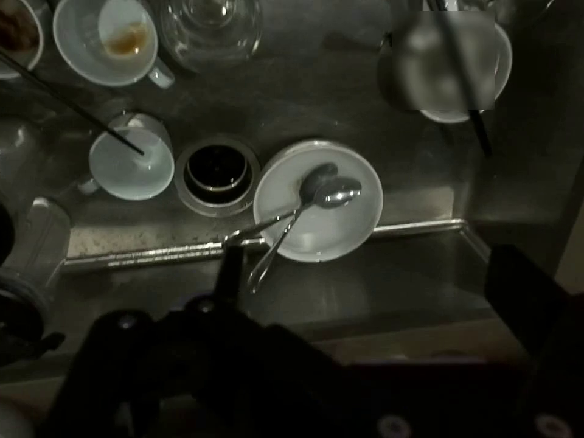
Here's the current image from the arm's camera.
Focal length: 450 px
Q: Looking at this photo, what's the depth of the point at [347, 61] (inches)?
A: ~20.7 inches
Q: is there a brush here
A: no
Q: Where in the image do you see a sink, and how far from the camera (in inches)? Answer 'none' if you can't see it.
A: [319, 305], 23.0 inches
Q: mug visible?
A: yes
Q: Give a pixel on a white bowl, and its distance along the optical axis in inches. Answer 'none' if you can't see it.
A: [344, 232], 24.2 inches
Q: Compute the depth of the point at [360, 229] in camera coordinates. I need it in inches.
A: ~23.7 inches
